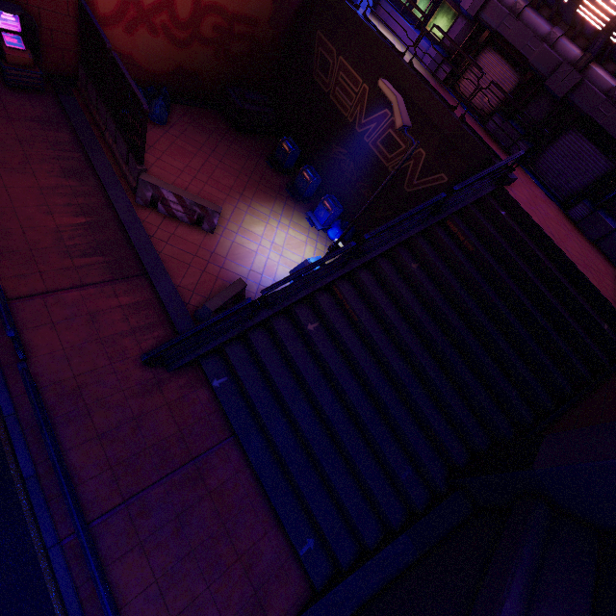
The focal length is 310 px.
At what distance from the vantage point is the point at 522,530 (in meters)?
5.36

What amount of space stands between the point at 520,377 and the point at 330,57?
14039 millimetres

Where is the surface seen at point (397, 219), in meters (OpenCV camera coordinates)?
(2.24, -2.22, 7.76)

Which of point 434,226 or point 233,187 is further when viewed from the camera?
point 233,187

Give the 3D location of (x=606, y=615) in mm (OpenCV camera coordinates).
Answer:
(4078, 4197, 4203)

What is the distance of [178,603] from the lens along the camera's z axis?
5.65 m

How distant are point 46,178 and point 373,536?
1271cm

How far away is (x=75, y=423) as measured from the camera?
6262 mm

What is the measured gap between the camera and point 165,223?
32.2 feet

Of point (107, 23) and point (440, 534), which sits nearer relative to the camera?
point (440, 534)

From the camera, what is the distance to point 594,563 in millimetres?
4906

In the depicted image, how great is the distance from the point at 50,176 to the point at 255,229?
6144 millimetres

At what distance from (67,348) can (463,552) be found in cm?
933

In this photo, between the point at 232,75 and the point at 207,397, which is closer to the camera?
the point at 207,397

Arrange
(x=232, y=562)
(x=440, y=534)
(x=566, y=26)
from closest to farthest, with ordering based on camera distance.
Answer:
1. (x=232, y=562)
2. (x=440, y=534)
3. (x=566, y=26)

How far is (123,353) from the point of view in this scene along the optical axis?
24.1 ft

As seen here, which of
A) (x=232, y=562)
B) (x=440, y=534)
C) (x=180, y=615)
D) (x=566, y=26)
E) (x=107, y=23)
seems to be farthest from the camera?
(x=566, y=26)

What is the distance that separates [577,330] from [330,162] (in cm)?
1139

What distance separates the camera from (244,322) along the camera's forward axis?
26.5ft

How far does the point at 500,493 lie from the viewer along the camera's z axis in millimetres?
6516

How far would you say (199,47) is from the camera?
40.9ft

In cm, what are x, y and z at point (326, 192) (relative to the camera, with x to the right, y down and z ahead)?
(91, -560, 1499)

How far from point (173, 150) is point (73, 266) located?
6.37 meters
